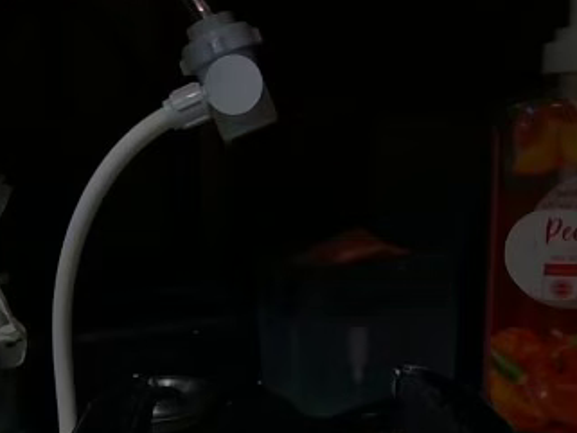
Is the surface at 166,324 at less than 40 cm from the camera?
No.
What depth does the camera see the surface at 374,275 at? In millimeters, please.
512 mm.
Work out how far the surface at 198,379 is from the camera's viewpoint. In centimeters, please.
Estimated at 54.4 cm.
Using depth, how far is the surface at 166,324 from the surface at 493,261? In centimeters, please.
I'd say 24.7 cm.
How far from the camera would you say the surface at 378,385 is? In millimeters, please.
Roughly 531 mm from the viewpoint.
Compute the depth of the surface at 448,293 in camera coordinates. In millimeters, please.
Maybe 542 mm.
